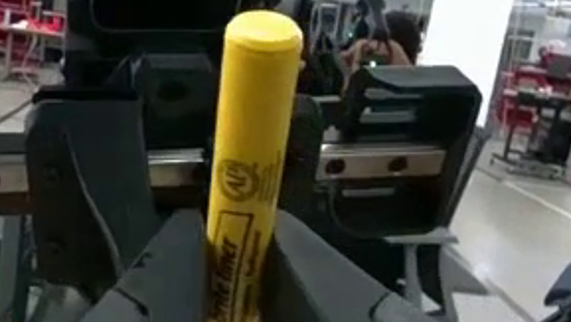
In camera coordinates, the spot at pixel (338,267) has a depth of 85 millimetres.
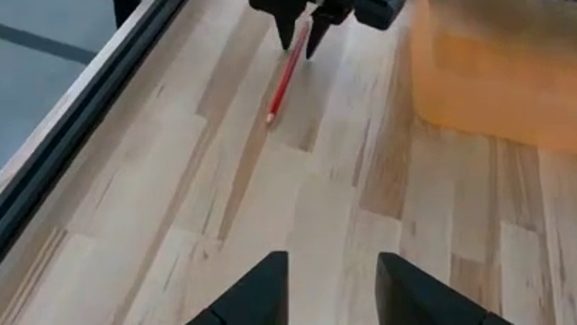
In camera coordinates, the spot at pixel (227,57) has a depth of 486 millimetres.
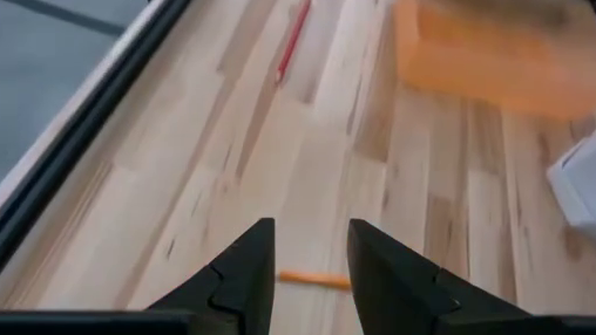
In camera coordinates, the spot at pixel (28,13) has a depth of 1581 millimetres.
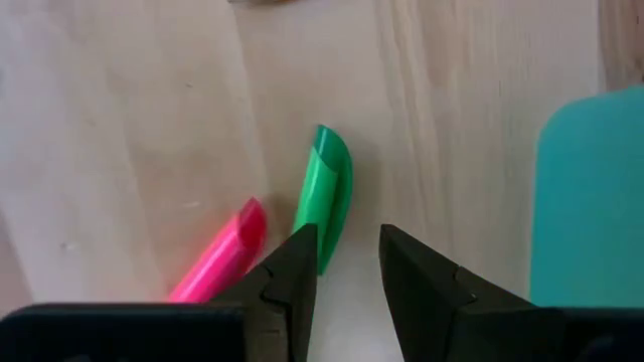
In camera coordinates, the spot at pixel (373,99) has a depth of 117 millimetres.
